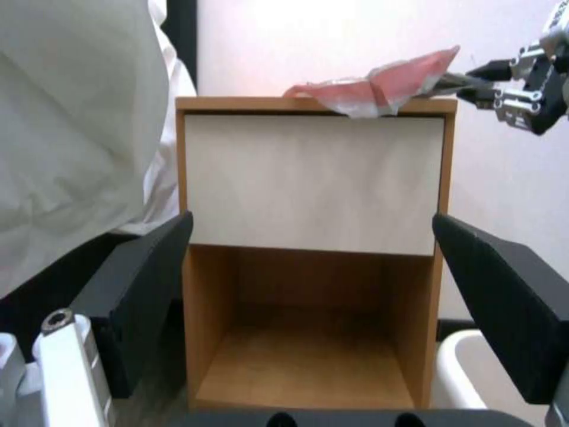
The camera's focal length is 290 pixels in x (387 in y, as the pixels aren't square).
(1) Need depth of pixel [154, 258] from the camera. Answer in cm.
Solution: 9.4
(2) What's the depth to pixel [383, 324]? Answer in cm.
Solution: 68.5
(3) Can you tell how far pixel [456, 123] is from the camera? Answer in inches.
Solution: 27.2
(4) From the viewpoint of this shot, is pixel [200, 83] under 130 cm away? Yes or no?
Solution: yes
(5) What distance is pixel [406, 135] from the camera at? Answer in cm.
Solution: 39.3
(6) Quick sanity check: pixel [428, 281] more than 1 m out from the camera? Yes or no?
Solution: no
